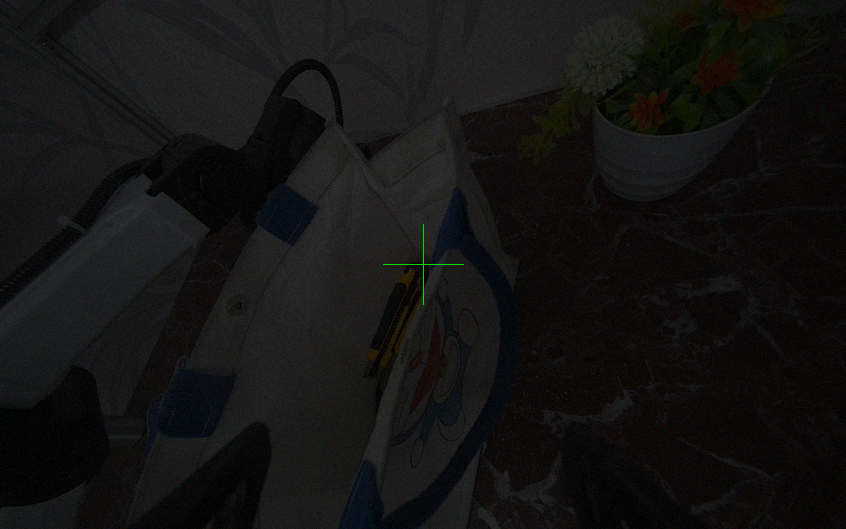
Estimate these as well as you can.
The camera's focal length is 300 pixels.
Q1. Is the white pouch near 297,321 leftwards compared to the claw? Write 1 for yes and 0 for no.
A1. 1

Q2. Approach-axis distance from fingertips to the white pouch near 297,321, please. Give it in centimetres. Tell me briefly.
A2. Roughly 16.3 cm ahead of the tips.

